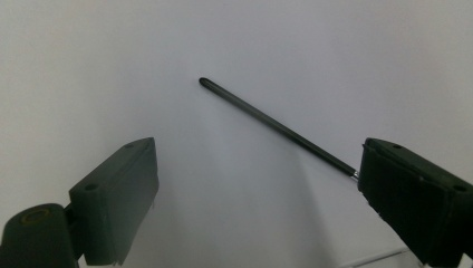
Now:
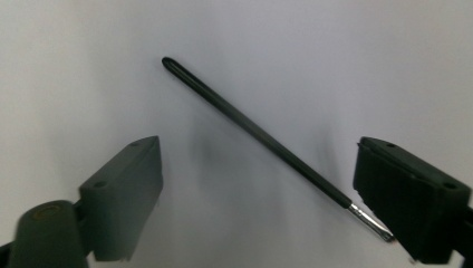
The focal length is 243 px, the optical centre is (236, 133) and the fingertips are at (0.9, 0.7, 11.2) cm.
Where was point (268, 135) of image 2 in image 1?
[286, 127]
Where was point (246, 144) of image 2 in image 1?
[266, 135]
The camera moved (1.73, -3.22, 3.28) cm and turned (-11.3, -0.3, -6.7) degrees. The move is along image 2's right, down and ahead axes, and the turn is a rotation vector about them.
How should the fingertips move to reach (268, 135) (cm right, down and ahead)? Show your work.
Same point in image 1: (286, 127)
Lens distortion: small
Corrected for the turn = (286, 127) rotated by (11.3, 0.3, 6.7) degrees = (292, 84)
Disparity in y = 84 - 135 = -51 px
Pixels from centre = 84 - 133 = -49 px
Depth = (focal length * move down - pixels from centre * move ahead) / disparity = (243 * (-3.22) - (-49) * 3.28) / (-51) = (-782.46 - (-160.72)) / (-51) = -621.74 / (-51) = 12.2 cm
Right of the camera = (x - centre x) * depth / focal length = (268 - 236) * 12.2 / 243 = 1.6 cm
Down from the camera = (y - centre y) * depth / focal length = (135 - 133) * 12.2 / 243 = 0.1 cm
Offset = (right, down, depth) - fingertips = (1.6, 0.1, 12.2) - (0.9, 0.7, 11.2) = (0.7, -0.6, 1.0) cm
Would closing now pinch that exact spot? maybe
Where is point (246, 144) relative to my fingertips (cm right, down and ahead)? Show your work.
Same point in image 1: (266, 135)
Lens distortion: small
Corrected for the turn = (266, 135) rotated by (11.3, 0.3, 6.7) degrees = (270, 90)
Disparity in y = 90 - 144 = -54 px
Pixels from centre = 90 - 133 = -43 px
Depth = (focal length * move down - pixels from centre * move ahead) / disparity = (243 * (-3.22) - (-43) * 3.28) / (-54) = (-782.46 - (-141.04)) / (-54) = -641.42 / (-54) = 11.9 cm
Right of the camera = (x - centre x) * depth / focal length = (246 - 236) * 11.9 / 243 = 0.5 cm
Down from the camera = (y - centre y) * depth / focal length = (144 - 133) * 11.9 / 243 = 0.5 cm
Offset = (right, down, depth) - fingertips = (0.5, 0.5, 11.9) - (0.9, 0.7, 11.2) = (-0.4, -0.2, 0.7) cm
Would closing now pinch that exact spot? maybe
